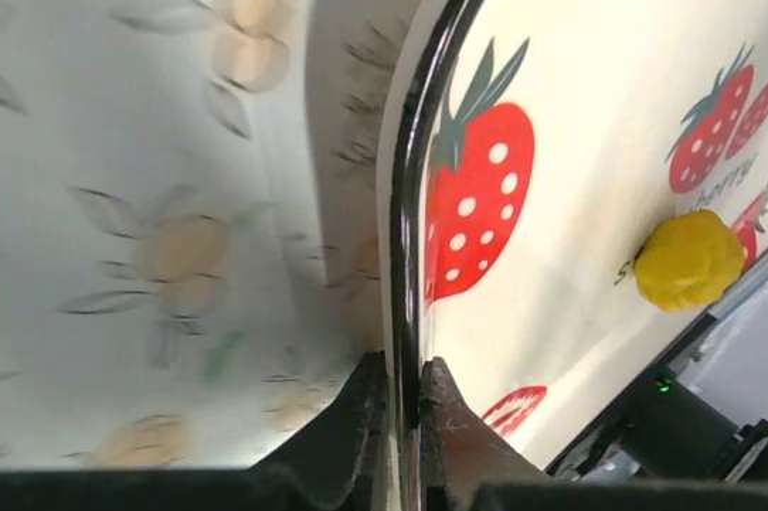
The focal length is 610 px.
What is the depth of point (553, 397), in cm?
28.1
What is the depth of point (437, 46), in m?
0.091
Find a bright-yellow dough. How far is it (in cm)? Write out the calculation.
Position in the image: (689, 262)
Edge pixels: (650, 300), (725, 225)
Apparent size = sqrt((725 - 650)**2 + (300 - 225)**2) = 106 px
True size ~ 3.9 cm
Distance = focal length * true size / apparent size = 610 * 3.9 / 106 = 22.4 cm
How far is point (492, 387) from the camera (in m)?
0.214
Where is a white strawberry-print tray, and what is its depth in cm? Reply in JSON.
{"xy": [622, 116], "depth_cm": 16.1}
